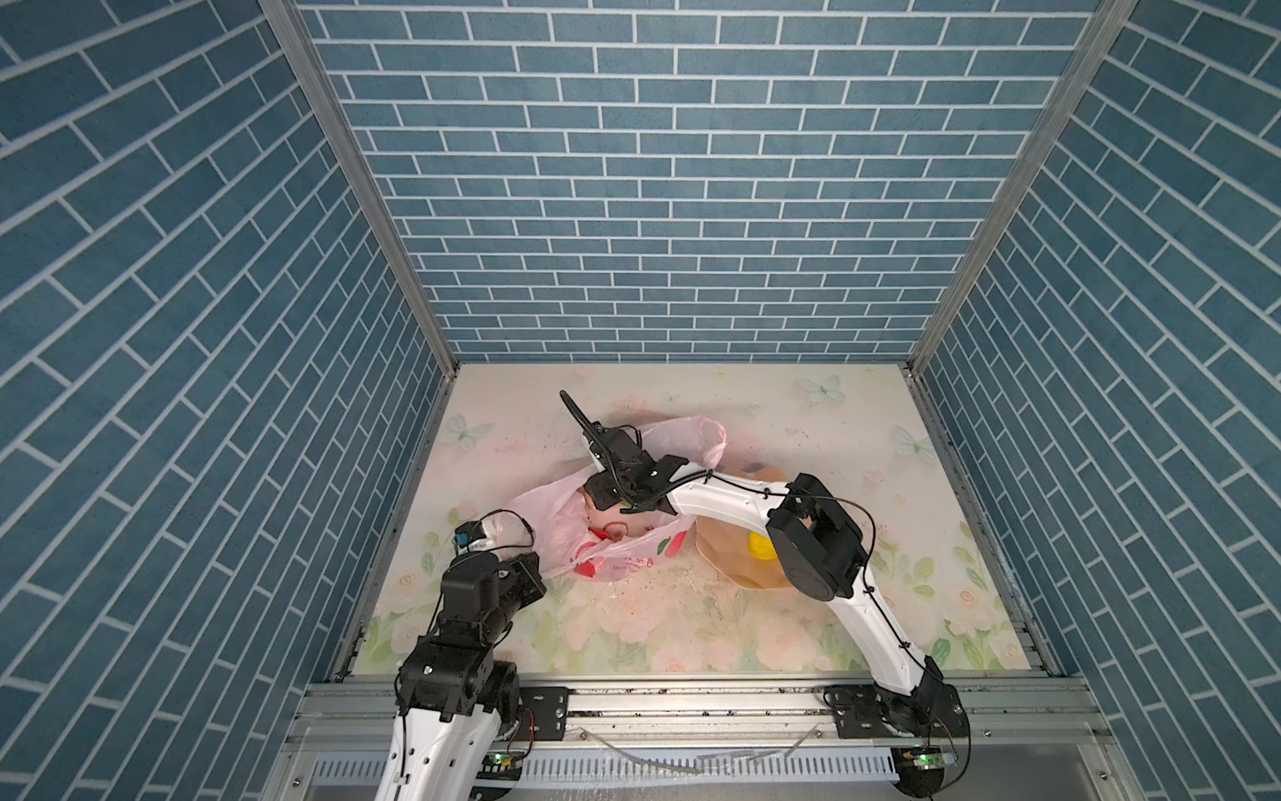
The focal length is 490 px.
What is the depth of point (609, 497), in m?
0.866
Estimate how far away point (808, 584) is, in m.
0.575
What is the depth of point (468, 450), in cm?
107.4
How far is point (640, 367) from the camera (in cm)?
125.9
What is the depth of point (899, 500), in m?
0.999
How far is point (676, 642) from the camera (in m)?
0.824
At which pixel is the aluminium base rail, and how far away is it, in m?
(343, 714), 0.763 m
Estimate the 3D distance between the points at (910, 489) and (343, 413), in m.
1.099
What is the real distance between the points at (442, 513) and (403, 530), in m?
0.074
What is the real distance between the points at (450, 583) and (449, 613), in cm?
4.1
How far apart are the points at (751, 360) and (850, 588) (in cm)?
77.1
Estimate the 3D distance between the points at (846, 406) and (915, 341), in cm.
26.5
